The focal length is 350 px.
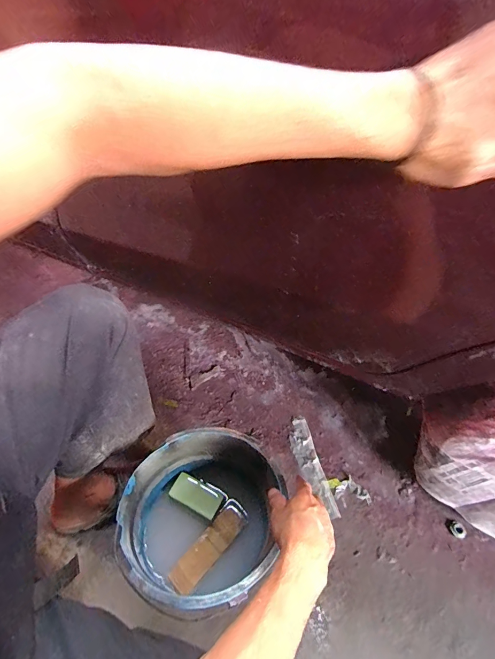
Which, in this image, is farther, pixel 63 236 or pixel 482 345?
pixel 63 236

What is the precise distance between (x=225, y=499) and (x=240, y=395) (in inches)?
13.90

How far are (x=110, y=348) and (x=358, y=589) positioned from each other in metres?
0.65

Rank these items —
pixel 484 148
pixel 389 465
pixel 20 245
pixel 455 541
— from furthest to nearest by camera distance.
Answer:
pixel 20 245 → pixel 389 465 → pixel 455 541 → pixel 484 148

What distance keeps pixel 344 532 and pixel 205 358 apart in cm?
57.4

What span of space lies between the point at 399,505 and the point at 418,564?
0.12 metres

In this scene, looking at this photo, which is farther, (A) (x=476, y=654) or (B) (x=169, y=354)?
(B) (x=169, y=354)

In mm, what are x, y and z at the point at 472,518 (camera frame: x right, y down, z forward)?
(486, 409, 757)

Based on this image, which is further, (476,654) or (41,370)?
(476,654)

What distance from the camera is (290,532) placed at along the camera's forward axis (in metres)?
0.43

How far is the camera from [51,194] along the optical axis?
21.6 cm

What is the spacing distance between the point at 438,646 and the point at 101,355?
2.533 ft

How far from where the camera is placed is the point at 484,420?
0.56 metres

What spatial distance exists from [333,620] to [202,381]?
0.60 metres

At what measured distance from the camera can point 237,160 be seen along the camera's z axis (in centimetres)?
26.2

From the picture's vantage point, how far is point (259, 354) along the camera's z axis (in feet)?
3.57

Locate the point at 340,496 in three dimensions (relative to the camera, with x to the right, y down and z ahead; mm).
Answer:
(216, 388, 811)

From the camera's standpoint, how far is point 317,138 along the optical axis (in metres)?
0.26

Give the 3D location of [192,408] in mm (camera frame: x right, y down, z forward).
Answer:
(-148, 213, 948)

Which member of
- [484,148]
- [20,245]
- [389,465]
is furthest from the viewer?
[20,245]

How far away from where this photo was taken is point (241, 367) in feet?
3.46

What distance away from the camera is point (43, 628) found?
367 mm

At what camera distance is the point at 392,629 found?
24.95 inches
